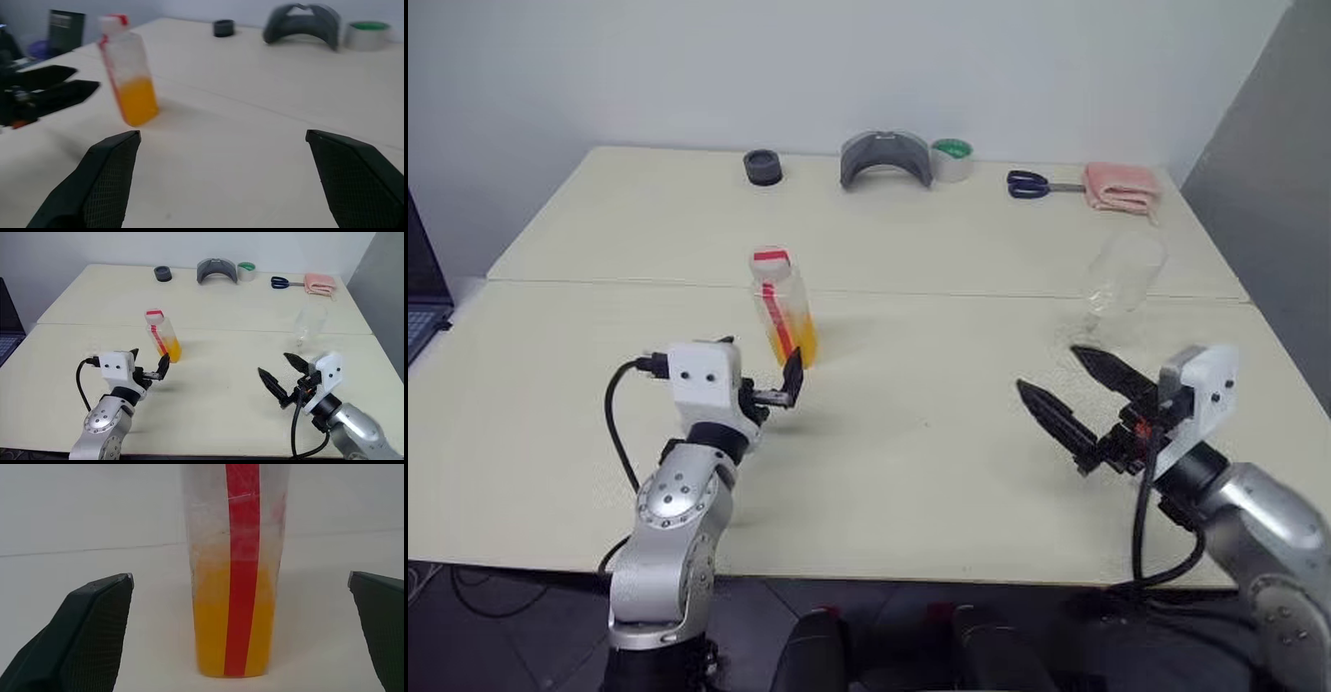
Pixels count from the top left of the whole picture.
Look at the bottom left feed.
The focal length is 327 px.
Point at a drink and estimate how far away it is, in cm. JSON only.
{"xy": [214, 625], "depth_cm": 16.2}
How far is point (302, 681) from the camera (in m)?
0.180
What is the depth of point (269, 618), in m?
0.162
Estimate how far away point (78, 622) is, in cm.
6.7
